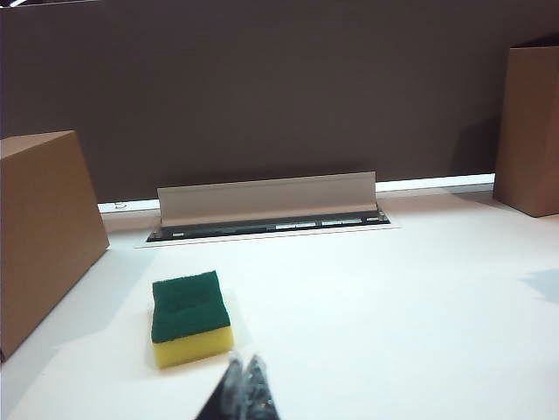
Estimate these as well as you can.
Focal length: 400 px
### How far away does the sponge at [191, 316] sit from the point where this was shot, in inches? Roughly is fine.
15 in.

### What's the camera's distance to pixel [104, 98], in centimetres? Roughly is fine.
65 cm.

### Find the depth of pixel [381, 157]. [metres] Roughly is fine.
0.70 m.

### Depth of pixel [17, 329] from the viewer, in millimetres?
390 mm.

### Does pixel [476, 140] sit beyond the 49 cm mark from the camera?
Yes.

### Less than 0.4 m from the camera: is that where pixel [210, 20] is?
No.

